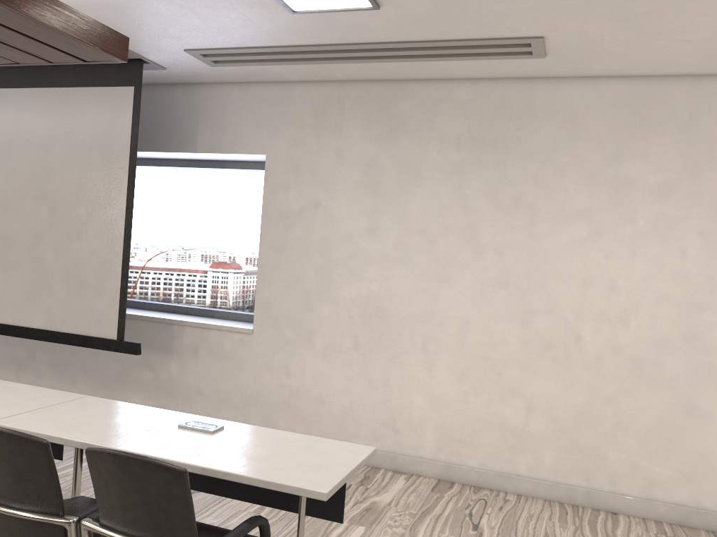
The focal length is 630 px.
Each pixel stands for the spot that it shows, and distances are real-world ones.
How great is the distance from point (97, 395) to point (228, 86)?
116 inches

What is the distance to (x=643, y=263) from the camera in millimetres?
4173

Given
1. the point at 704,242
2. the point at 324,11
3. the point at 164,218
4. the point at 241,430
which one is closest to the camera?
the point at 241,430

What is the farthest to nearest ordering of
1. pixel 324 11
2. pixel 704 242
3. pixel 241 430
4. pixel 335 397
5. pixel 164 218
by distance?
pixel 164 218 > pixel 335 397 > pixel 704 242 > pixel 324 11 > pixel 241 430

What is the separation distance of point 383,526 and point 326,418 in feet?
4.26

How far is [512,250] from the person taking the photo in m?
4.45

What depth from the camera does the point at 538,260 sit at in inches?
173

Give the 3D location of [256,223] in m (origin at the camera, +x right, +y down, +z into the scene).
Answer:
(-0.90, -0.40, 5.57)

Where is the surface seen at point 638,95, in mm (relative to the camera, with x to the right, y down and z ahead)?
(1870, -1157, 4188)

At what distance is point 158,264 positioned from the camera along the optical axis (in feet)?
19.3

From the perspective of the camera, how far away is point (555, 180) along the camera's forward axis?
171 inches

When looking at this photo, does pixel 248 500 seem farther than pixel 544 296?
No

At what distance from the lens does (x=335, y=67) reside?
178 inches

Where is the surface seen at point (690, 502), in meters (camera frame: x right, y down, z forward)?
(2.16, 1.53, 4.08)

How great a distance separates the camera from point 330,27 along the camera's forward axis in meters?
3.73

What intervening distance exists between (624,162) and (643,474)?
2088 mm

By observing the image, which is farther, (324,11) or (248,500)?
(324,11)

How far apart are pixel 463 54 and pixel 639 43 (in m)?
1.04

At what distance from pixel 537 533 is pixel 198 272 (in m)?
3.58

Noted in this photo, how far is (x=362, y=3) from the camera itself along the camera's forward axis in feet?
10.9

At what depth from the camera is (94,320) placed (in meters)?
4.83

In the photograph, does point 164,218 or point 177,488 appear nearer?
point 177,488

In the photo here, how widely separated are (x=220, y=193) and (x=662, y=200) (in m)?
3.62
